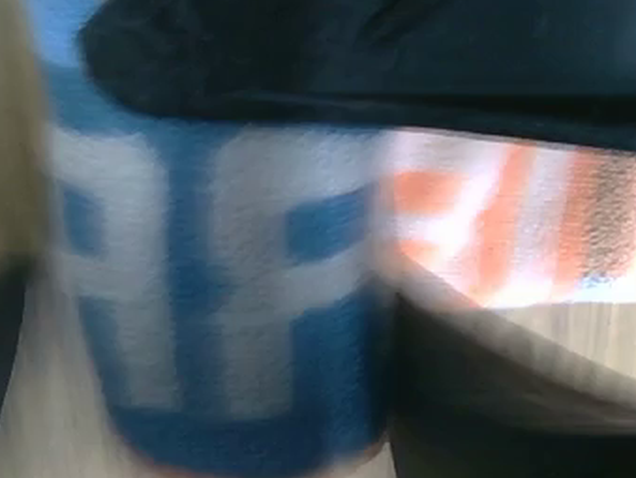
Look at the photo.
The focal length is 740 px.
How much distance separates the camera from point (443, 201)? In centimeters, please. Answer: 15.1 cm
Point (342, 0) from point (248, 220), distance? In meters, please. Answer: 0.033 m
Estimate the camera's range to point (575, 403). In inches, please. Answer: 3.1 in
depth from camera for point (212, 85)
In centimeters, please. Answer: 8.8 cm
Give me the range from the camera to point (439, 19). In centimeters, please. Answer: 7.9 cm
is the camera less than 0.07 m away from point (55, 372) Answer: No
